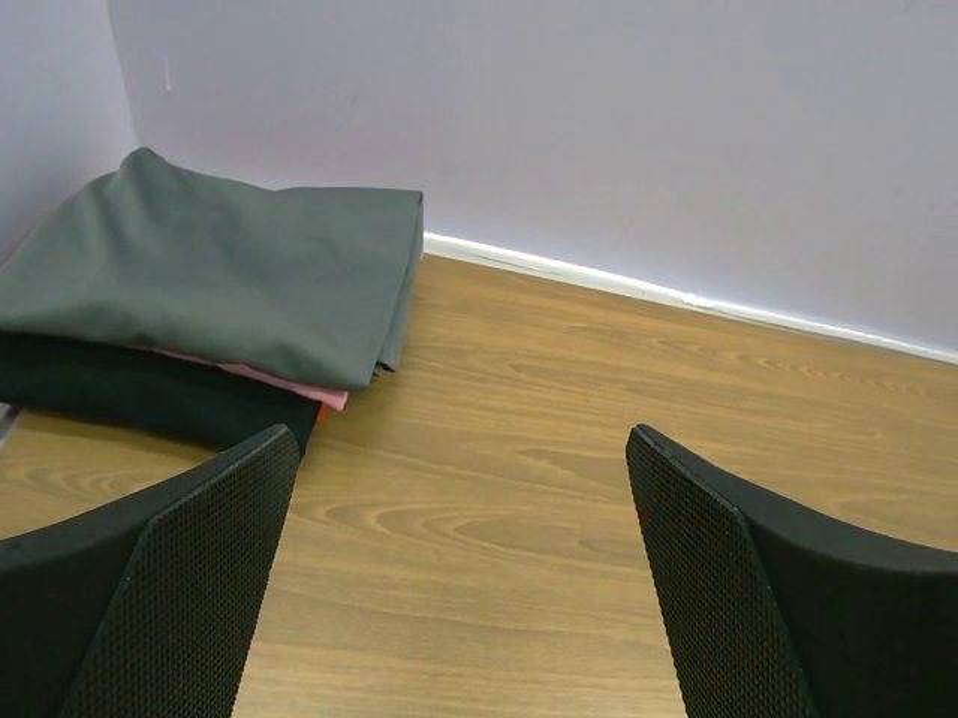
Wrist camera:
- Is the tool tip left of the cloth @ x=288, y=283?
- no
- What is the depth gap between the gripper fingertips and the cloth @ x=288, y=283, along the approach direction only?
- 22.5 centimetres
